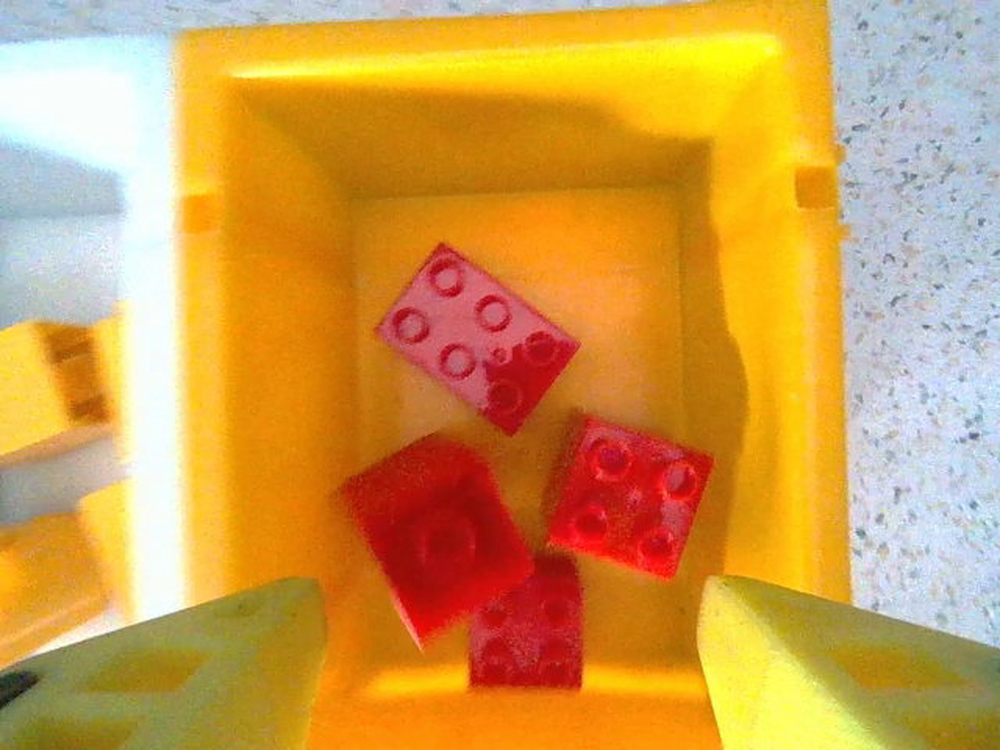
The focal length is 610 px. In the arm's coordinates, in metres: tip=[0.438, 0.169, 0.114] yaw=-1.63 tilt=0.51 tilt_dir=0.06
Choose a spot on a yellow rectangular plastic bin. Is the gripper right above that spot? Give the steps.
Yellow rectangular plastic bin: pixel (766, 313)
Spot straight below the gripper: (523, 545)
Offset right in the picture ≈ 0.048 m
Offset up in the picture ≈ 0.049 m
Picture right, in the arm's axes = (cos(yaw), sin(yaw)) = (cos(-1.63), sin(-1.63)) = (-0.059, -0.998)
Picture up, in the arm's axes = (-sin(yaw), cos(yaw)) = (0.998, -0.059)
Move = offset right × picture right + offset up × picture up = 0.048 × (-0.059, -0.998) + 0.049 × (0.998, -0.059) = (0.046, -0.051) m
Goal = tip + move = (0.438, 0.169) + (0.046, -0.051) = (0.484, 0.118) m
Distance to move = √(0.046² + (-0.051)²) = 0.069 m
Lined up (within 0.02 m)? 0.069 ≥ 0.02, so no
